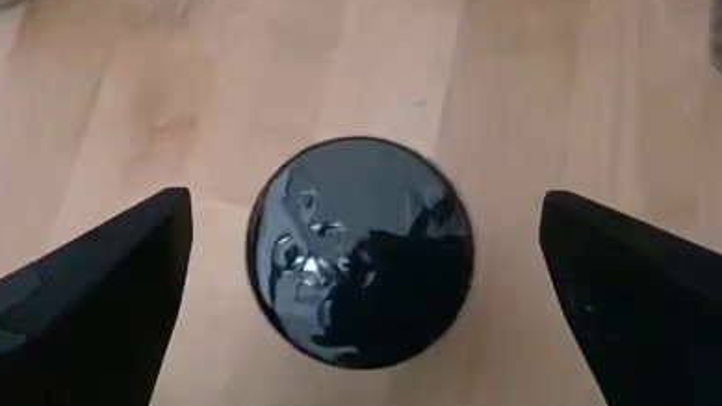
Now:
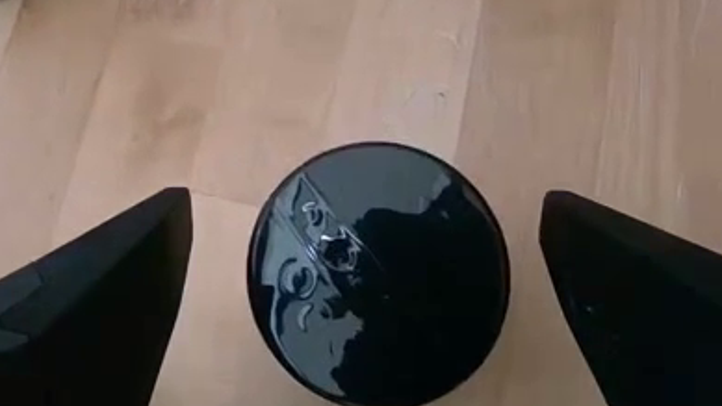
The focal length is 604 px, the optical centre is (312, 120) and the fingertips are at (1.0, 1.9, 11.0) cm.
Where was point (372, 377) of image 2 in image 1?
[355, 340]
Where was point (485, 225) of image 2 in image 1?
[457, 215]
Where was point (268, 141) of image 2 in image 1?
[259, 145]
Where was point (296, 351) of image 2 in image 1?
[289, 317]
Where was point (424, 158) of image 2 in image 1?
[405, 153]
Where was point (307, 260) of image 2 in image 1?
[299, 238]
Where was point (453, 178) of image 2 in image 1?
[433, 173]
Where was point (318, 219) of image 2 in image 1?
[308, 203]
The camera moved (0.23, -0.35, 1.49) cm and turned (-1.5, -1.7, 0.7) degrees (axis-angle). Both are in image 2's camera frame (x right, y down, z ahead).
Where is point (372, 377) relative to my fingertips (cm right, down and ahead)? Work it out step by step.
Same point in image 1: (355, 340)
Lens distortion: small
Without the rotation = (355, 340) rotated by (1.5, 1.7, -0.7) degrees = (375, 322)
Shift in y = 322 - 377 = -55 px
Pixels from centre = 322 - 120 = 202 px
Depth = (focal length * move down - pixels from centre * move ahead) / shift = (604 * (-0.35) - 202 * 1.49) / (-55) = (-211.4 - 300.98) / (-55) = -512.38 / (-55) = 9.3 cm
Right of the camera = (x - centre x) * depth / focal length = (372 - 312) * 9.3 / 604 = 0.9 cm
Down from the camera = (y - centre y) * depth / focal length = (377 - 120) * 9.3 / 604 = 4.0 cm
From the fingertips = (right, down, depth) - fingertips = (0.9, 4.0, 9.3) - (1.0, 1.9, 11.0) = (-0.1, 2.1, -1.7) cm
Between the fingers? maybe
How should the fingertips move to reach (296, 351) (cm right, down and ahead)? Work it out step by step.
Same point in image 1: (289, 317)
Lens distortion: small
Without the rotation = (289, 317) rotated by (1.5, 1.7, -0.7) degrees = (309, 300)
Shift in y = 300 - 351 = -51 px
Pixels from centre = 300 - 120 = 180 px
Depth = (focal length * move down - pixels from centre * move ahead) / shift = (604 * (-0.35) - 180 * 1.49) / (-51) = (-211.4 - 268.2) / (-51) = -479.6 / (-51) = 9.4 cm
Right of the camera = (x - centre x) * depth / focal length = (296 - 312) * 9.4 / 604 = -0.2 cm
Down from the camera = (y - centre y) * depth / focal length = (351 - 120) * 9.4 / 604 = 3.6 cm
From the fingertips = (right, down, depth) - fingertips = (-0.2, 3.6, 9.4) - (1.0, 1.9, 11.0) = (-1.2, 1.7, -1.6) cm
Between the fingers? maybe
